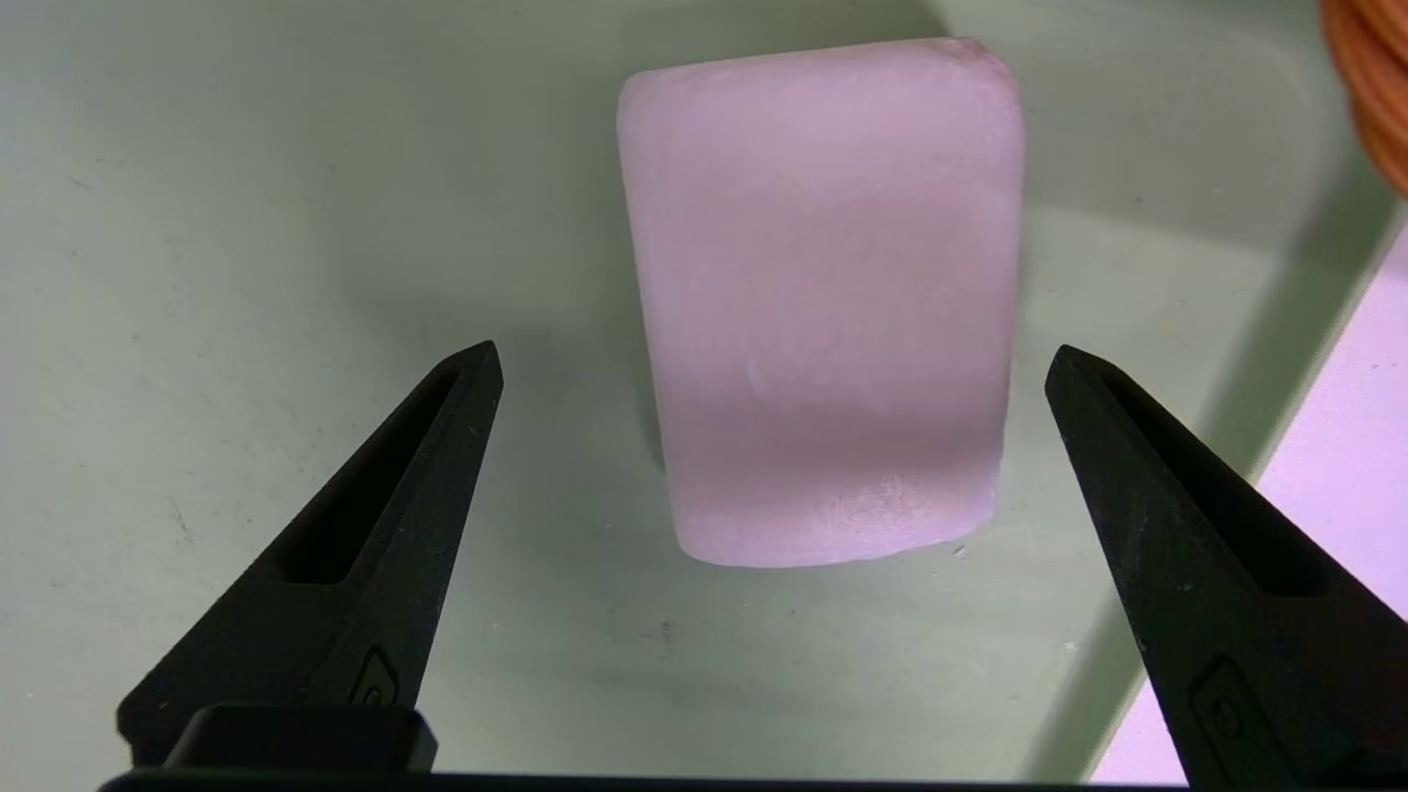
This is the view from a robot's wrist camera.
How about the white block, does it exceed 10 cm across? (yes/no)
no

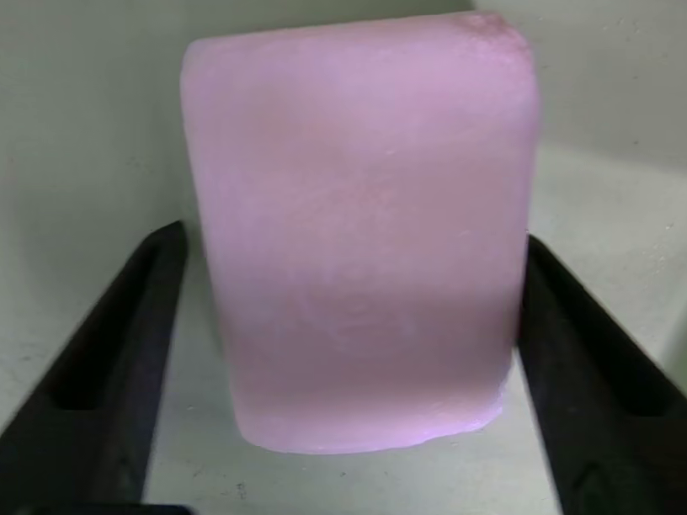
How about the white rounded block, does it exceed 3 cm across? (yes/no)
yes

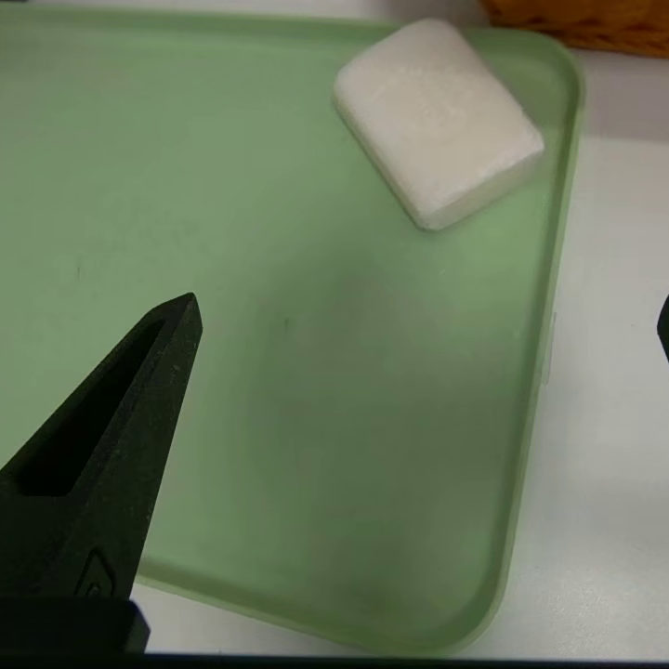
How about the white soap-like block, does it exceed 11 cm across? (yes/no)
no

